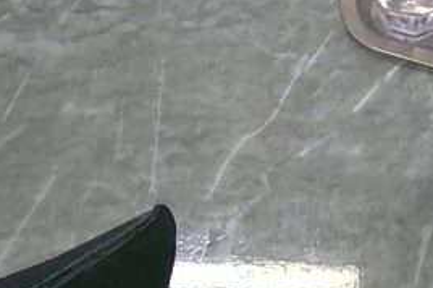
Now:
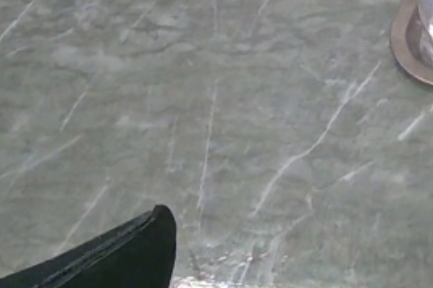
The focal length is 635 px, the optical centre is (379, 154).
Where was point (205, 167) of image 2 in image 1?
[156, 151]
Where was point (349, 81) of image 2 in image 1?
[301, 54]
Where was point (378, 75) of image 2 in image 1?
[330, 46]
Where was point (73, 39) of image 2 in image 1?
[10, 25]
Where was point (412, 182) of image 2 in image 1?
[370, 154]
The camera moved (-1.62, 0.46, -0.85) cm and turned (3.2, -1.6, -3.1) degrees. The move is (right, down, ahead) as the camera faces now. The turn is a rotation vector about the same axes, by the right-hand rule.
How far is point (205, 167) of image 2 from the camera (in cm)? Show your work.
In image 1: (156, 151)
Lens distortion: small
Without the rotation = (156, 151) rotated by (-3.2, 1.6, 3.1) degrees = (175, 175)
Shift in x = 175 - 205 = -30 px
Pixels from centre = 175 - 379 = -204 px
Depth = (focal length * move right - pixels from centre * move ahead) / shift = (635 * (-1.62) - (-204) * (-0.85)) / (-30) = (-1028.7 - 173.4) / (-30) = -1202.1 / (-30) = 40.1 cm
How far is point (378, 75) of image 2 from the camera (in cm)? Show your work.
In image 1: (330, 46)
Lens distortion: small
Without the rotation = (330, 46) rotated by (-3.2, 1.6, 3.1) degrees = (353, 80)
Shift in x = 353 - 378 = -25 px
Pixels from centre = 353 - 379 = -26 px
Depth = (focal length * move right - pixels from centre * move ahead) / shift = (635 * (-1.62) - (-26) * (-0.85)) / (-25) = (-1028.7 - 22.1) / (-25) = -1050.8 / (-25) = 42.0 cm
